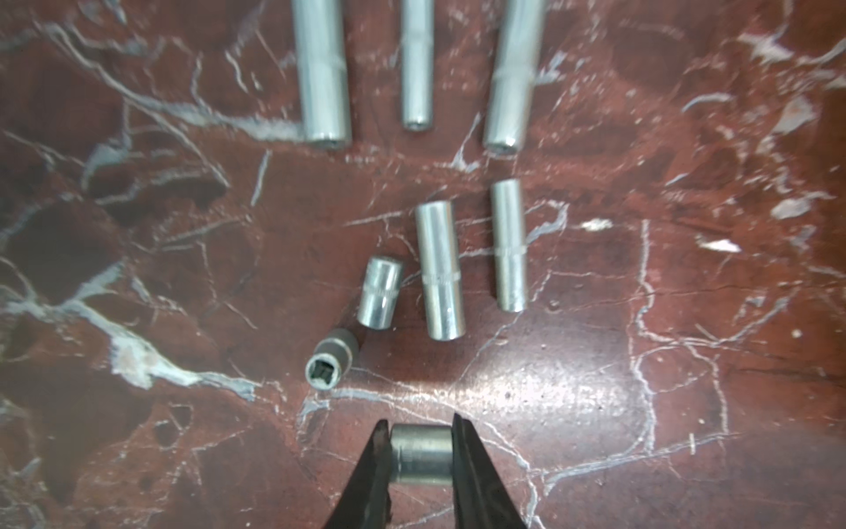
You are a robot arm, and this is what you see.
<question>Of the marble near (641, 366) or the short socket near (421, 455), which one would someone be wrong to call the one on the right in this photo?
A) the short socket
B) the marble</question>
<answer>A</answer>
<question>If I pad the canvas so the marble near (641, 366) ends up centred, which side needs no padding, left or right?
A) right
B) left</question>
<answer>B</answer>
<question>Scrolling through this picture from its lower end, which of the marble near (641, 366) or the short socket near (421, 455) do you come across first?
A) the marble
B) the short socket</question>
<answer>B</answer>
